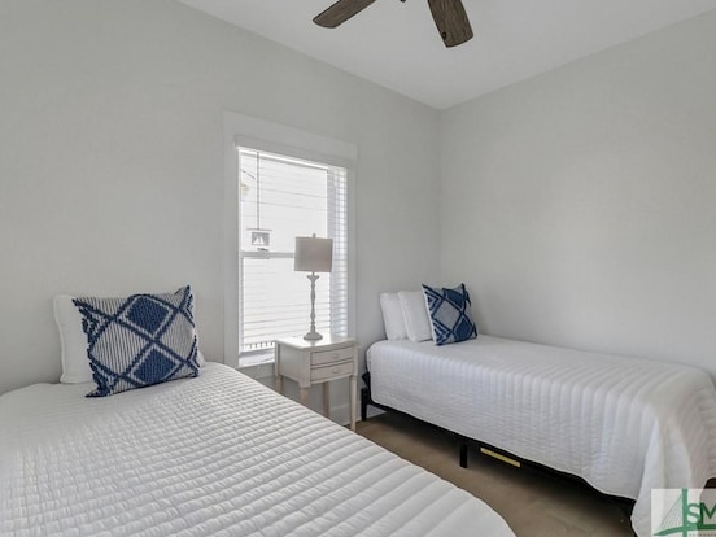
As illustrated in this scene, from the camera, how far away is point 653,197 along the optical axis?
2.49 meters

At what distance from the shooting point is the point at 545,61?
2859 millimetres

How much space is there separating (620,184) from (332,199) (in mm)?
1985

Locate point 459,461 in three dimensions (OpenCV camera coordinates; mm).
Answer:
(630, 1187, 2449)

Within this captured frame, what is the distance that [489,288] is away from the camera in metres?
3.39

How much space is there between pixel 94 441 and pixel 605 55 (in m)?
3.49

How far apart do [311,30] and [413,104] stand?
128cm

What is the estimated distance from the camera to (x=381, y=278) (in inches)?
129

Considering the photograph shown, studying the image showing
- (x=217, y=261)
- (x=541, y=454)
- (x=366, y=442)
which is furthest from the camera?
(x=217, y=261)

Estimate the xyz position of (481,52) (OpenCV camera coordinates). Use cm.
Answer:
(86, -149, 273)

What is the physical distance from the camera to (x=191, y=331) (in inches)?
75.9

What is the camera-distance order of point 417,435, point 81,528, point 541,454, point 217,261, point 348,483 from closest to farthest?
point 81,528 → point 348,483 → point 541,454 → point 217,261 → point 417,435

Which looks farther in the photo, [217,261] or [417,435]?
[417,435]

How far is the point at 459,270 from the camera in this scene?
142 inches

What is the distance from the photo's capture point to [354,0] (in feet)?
5.95

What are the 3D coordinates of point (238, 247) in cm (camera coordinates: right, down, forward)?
(-74, -13, 248)

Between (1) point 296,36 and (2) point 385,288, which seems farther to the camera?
(2) point 385,288

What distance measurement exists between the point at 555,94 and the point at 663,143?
0.85 metres

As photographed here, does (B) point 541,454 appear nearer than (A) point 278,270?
Yes

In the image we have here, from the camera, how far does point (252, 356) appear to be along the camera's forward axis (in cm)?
260

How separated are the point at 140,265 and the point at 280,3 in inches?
64.5

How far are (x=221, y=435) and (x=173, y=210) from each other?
4.68ft

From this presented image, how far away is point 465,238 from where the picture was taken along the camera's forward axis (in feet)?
11.7
